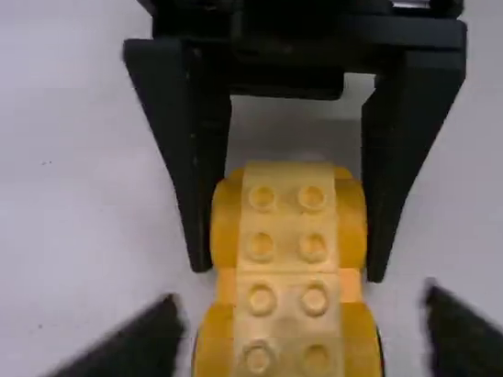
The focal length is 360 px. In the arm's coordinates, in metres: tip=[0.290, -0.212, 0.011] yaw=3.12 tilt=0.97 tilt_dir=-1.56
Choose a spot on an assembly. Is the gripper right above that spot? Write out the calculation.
Assembly: at (289, 272)
Where the gripper would land: (304, 313)
Error right in the picture: about -0.004 m
Error up in the picture: about 0.011 m
Picture right, in the arm's axes = (cos(yaw), sin(yaw)) = (cos(3.12), sin(3.12)) = (-1.000, 0.022)
Picture up, in the arm's axes = (-sin(yaw), cos(yaw)) = (-0.022, -1.000)
Move = error right * picture right + error up * picture up = -0.004 * (-1.000, 0.022) + 0.011 * (-0.022, -1.000) = (0.004, -0.011) m
New position = tip + move = (0.290, -0.212) + (0.004, -0.011) = (0.294, -0.223) m
Distance to move = sqrt(0.004^2 + (-0.011)^2) = 0.012 m
Lined up (within 0.02 m)? 0.012 < 0.02, so yes
